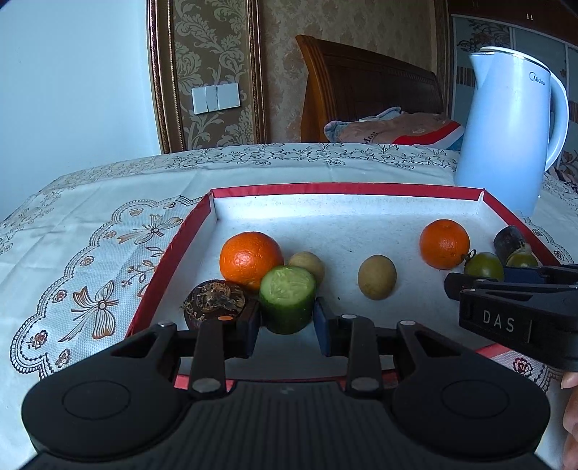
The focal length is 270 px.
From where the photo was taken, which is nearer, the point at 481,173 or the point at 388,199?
the point at 388,199

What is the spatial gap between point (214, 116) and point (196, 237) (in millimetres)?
746

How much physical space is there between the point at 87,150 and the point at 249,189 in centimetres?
74.6

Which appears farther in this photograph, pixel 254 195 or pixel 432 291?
pixel 254 195

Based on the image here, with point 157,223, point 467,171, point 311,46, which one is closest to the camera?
point 157,223

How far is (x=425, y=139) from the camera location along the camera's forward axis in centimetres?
107.8

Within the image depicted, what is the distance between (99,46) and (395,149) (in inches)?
34.56

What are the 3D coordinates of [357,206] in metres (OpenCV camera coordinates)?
(0.072, -0.035, 0.267)

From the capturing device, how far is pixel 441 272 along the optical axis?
195 millimetres

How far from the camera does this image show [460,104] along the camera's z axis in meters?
2.594

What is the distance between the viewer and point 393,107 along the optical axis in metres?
1.369

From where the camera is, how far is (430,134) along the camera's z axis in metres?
1.155

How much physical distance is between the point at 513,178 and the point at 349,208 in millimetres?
248

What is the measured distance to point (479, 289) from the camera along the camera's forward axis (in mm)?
122

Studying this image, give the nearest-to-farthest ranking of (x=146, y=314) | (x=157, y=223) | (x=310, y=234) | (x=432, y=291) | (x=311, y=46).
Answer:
(x=146, y=314) → (x=432, y=291) → (x=310, y=234) → (x=157, y=223) → (x=311, y=46)

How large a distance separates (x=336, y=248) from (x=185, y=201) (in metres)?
0.203

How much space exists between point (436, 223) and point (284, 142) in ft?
3.387

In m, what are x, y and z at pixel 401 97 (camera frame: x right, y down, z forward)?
(0.742, -0.924, 1.453)

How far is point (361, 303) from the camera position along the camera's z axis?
17.8 cm

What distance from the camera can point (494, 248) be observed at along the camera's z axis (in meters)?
0.215

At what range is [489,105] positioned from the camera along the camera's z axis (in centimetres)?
25.1

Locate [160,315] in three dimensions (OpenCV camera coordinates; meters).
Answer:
(-0.079, 0.047, 0.152)

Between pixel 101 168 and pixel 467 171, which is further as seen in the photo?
pixel 101 168
